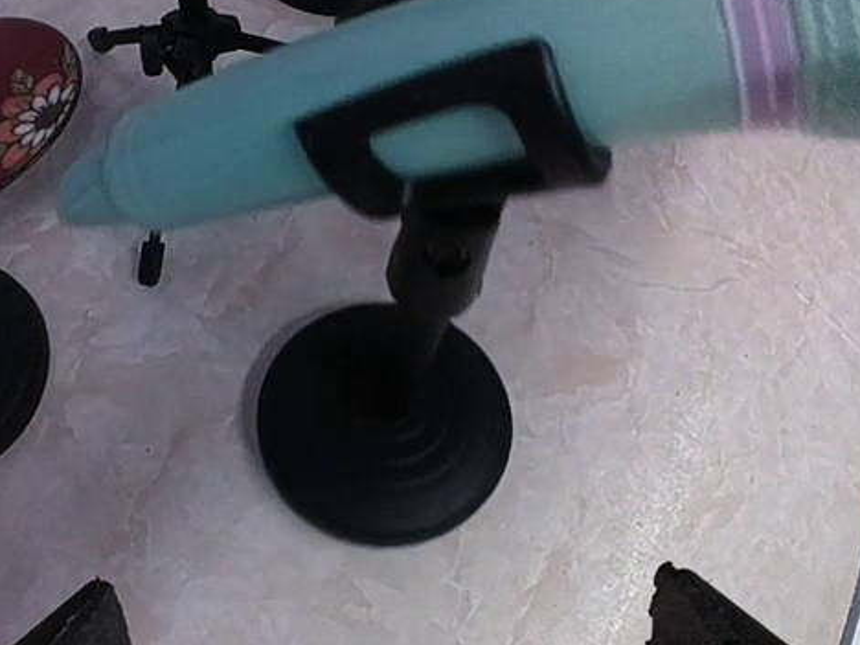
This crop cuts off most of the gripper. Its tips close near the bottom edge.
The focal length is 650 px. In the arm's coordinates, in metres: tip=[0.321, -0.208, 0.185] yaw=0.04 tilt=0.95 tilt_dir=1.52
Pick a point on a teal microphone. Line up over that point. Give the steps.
Teal microphone: pixel (811, 10)
Where the gripper would land: (336, 617)
Offset right in the picture: about 0.050 m
Offset up in the picture: about 0.066 m
Picture right, in the arm's axes = (cos(yaw), sin(yaw)) = (cos(0.04), sin(0.04)) = (0.999, 0.040)
Picture up, in the arm's axes = (-sin(yaw), cos(yaw)) = (-0.040, 0.999)
Move = offset right * picture right + offset up * picture up = 0.050 * (0.999, 0.040) + 0.066 * (-0.040, 0.999) = (0.047, 0.068) m
Goal = tip + move = (0.321, -0.208) + (0.047, 0.068) = (0.368, -0.140) m
Length of the move = sqrt(0.047^2 + 0.068^2) = 0.083 m
Lined up already (within 0.02 m)? 0.083 >= 0.02, so no
